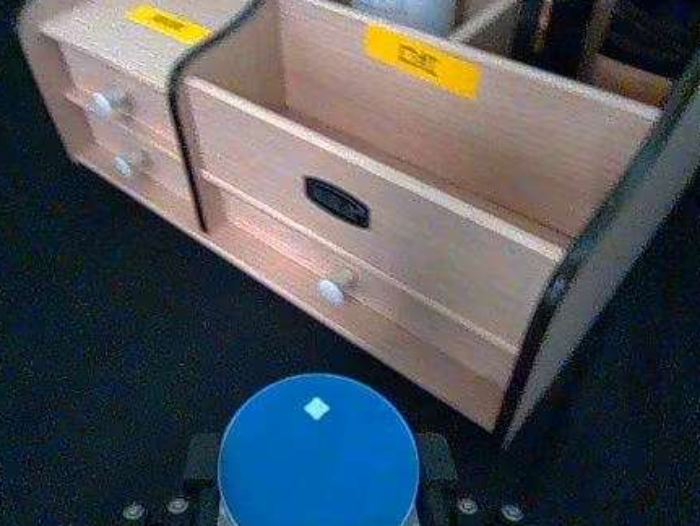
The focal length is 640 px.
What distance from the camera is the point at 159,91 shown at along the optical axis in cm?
26.3

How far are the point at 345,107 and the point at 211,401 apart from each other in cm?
13.9

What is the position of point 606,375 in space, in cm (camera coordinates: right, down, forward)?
(9.9, 4.4, 25.9)

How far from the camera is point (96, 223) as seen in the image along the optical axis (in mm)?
323

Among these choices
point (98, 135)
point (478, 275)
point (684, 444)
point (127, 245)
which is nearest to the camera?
point (478, 275)

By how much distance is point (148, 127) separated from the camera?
29.9 centimetres

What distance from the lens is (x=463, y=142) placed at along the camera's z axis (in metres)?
0.253

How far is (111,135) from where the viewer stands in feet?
1.093

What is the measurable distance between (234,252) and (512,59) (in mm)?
146

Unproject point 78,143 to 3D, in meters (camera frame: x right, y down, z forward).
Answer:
(-0.153, -0.068, 0.347)

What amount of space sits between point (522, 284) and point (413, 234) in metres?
0.039

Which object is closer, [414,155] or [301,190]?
[301,190]

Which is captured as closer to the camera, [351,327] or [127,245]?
[351,327]

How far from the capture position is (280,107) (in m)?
0.306

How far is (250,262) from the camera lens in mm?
295

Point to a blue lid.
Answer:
(317,471)

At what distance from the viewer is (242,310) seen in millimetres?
285

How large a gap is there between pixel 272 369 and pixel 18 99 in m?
0.276
